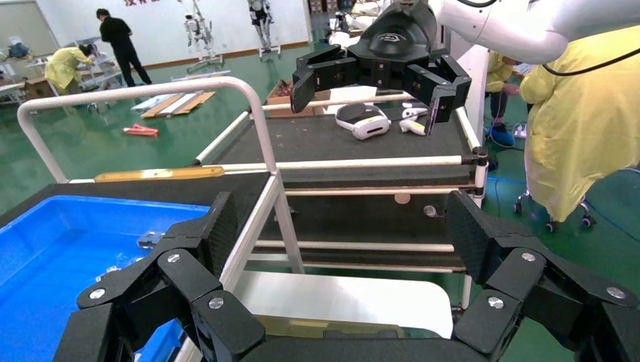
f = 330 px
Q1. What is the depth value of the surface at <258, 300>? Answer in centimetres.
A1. Somewhere near 71.3 cm.

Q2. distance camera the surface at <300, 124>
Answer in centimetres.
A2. About 157.6 cm from the camera.

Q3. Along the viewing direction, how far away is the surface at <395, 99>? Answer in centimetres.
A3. Around 164.8 cm.

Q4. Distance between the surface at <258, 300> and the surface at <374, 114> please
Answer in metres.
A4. It comes to 0.970 m.

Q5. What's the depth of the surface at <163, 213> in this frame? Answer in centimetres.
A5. Approximately 56.6 cm.

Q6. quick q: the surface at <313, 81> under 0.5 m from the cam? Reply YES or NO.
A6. YES

